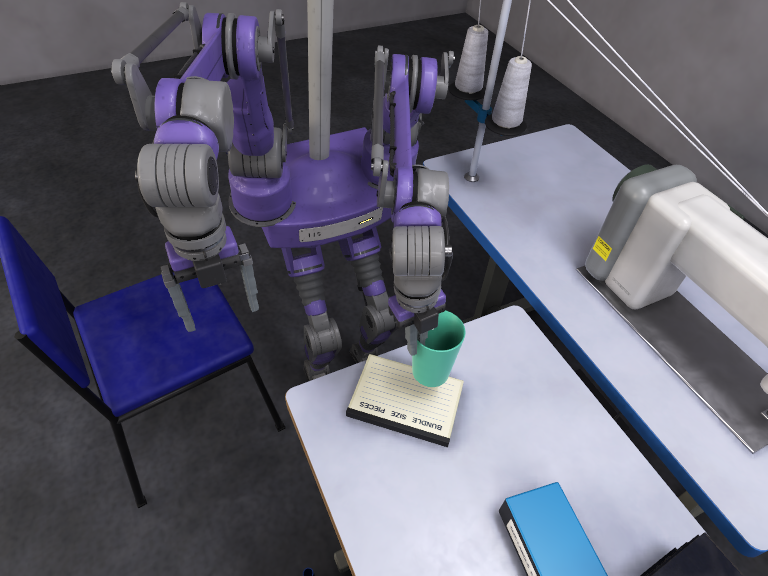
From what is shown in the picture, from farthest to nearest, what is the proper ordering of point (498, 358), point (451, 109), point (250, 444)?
point (451, 109) → point (250, 444) → point (498, 358)

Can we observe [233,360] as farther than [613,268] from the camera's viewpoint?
Yes

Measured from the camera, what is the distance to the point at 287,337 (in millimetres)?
2053

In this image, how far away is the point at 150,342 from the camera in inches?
56.24

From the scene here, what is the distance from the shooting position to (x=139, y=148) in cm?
283.8

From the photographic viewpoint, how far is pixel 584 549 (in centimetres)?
81.1

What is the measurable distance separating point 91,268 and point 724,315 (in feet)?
7.526

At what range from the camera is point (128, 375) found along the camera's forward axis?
1.358 metres

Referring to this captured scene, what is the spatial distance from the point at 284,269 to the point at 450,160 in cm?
100.1

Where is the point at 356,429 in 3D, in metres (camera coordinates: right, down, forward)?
(-0.052, 0.267, 0.992)

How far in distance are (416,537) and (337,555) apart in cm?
74.8

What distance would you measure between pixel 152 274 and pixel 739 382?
2.091m

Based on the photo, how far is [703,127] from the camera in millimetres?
2713

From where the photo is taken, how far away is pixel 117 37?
330.3cm

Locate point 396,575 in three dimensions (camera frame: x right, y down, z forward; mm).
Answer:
(20, 455, 830)

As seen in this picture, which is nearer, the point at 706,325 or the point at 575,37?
the point at 706,325

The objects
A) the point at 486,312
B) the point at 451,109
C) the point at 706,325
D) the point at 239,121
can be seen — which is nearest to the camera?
the point at 239,121

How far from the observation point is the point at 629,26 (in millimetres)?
2928

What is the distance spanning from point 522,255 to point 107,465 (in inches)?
57.06

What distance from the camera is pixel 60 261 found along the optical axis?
2.269 metres

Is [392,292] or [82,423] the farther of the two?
[392,292]

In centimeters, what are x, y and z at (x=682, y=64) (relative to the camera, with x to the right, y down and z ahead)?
(154.3, -115.5, 271.4)

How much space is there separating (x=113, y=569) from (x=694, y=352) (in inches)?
64.04
